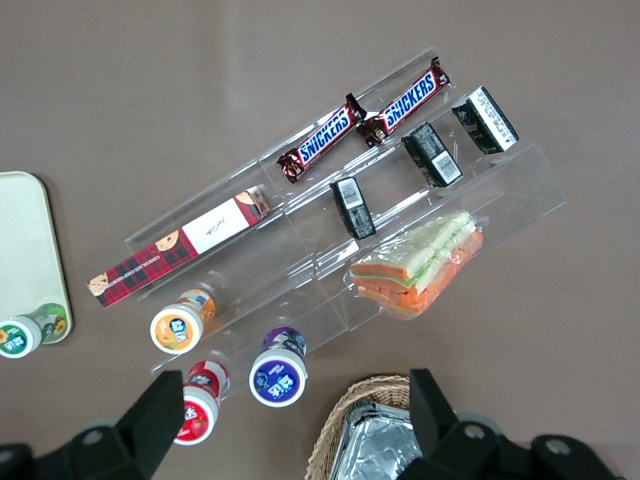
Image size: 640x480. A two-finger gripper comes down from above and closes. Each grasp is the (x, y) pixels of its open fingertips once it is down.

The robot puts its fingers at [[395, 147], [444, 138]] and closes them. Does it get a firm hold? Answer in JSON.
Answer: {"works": true}

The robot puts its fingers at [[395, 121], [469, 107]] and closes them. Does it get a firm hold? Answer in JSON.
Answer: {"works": false, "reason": "slips"}

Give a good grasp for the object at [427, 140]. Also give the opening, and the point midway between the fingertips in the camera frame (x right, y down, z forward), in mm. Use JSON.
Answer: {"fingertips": [[402, 170], [455, 142]], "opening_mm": 71, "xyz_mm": [126, -101, 462]}

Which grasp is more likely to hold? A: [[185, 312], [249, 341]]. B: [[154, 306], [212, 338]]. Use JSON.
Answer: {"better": "B", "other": "finger_hits_object"}

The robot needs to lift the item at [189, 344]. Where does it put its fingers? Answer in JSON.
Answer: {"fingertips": [[160, 300], [207, 343]]}

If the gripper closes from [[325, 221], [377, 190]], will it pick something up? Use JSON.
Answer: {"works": true}

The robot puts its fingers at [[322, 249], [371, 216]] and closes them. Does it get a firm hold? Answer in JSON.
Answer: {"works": false, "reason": "blocked"}

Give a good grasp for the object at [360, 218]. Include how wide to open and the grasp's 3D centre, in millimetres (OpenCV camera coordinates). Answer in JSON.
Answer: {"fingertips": [[333, 215], [371, 198]], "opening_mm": 51, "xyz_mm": [34, -41, 470]}

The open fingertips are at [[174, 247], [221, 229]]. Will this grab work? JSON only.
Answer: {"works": false, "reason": "too_narrow"}

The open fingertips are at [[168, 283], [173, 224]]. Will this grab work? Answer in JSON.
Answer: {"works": false, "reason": "blocked"}

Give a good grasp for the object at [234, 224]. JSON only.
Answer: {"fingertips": [[164, 230], [184, 271]]}

